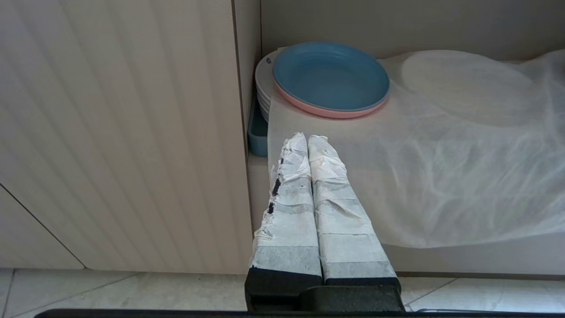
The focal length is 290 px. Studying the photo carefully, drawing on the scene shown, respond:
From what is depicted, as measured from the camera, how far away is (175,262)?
0.61 meters

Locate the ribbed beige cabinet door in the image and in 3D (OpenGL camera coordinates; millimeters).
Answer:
(119, 133), at (-208, 37, -367)

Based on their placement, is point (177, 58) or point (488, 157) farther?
point (488, 157)

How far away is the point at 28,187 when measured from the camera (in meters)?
0.45

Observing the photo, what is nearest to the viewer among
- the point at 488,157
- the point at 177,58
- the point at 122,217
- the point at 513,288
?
the point at 177,58

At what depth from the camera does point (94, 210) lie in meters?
0.48

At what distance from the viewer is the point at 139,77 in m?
0.31

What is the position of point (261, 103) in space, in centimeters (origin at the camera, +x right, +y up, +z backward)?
(-3.5, 9.4, -46.4)

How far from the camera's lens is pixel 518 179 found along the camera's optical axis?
44.8 centimetres

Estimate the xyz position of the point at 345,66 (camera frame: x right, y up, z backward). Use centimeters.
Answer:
(11.4, 17.2, -52.2)

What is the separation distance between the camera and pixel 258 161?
437 millimetres

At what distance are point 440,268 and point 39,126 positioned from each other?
78.9cm

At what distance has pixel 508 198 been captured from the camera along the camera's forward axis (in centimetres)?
46.9

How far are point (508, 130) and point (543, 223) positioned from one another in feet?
0.65

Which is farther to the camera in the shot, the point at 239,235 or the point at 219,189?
the point at 239,235

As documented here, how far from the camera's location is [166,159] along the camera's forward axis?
0.40 m

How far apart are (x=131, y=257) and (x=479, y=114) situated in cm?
69.2

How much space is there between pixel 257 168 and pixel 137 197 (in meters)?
0.20
